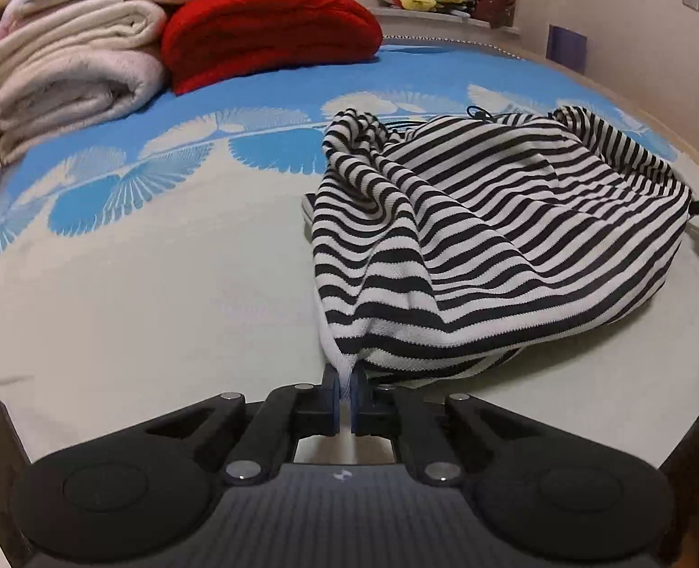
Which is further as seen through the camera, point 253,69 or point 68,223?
point 253,69

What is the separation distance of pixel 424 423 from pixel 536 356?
0.177m

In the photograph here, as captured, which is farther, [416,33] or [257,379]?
[416,33]

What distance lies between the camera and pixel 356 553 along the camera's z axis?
40mm

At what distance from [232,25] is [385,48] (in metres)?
0.546

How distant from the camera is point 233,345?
22.3cm

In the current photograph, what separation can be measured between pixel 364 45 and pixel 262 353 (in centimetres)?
90.2

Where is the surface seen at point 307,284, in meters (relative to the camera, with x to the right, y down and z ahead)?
(-0.032, 0.000, 0.261)

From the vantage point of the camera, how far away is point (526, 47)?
127.9cm

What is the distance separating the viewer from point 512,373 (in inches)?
8.05

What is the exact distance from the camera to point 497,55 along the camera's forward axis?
3.578ft

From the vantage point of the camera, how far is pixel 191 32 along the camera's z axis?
1.897ft

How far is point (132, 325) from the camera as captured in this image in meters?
0.231

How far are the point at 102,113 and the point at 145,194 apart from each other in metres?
0.537

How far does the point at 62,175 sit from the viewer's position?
1.426 feet

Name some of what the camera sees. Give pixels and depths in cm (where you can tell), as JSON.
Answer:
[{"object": "bed", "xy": [149, 280], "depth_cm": 26.4}, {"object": "stacked white blankets", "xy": [72, 71]}]

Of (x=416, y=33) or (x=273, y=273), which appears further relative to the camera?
(x=416, y=33)

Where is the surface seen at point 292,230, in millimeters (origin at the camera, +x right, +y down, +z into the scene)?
(-52, -49, 304)
